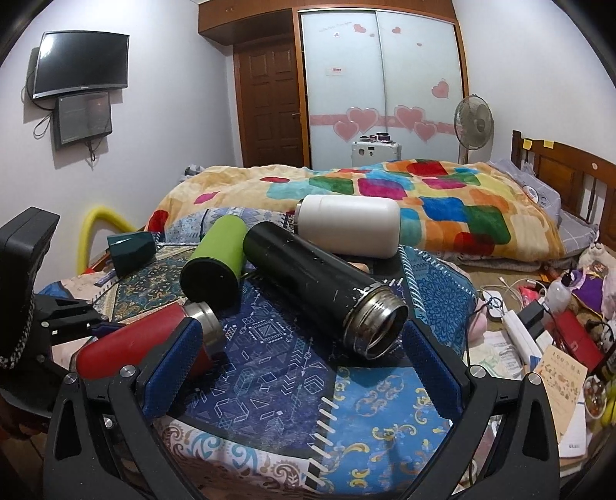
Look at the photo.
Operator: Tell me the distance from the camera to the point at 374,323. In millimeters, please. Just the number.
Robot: 150
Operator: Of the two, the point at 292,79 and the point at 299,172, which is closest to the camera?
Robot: point at 299,172
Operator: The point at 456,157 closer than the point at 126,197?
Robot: Nope.
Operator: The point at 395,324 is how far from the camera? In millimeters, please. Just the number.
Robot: 167
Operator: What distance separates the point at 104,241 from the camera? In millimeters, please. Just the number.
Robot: 1074
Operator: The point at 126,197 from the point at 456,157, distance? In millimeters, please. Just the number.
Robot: 2651
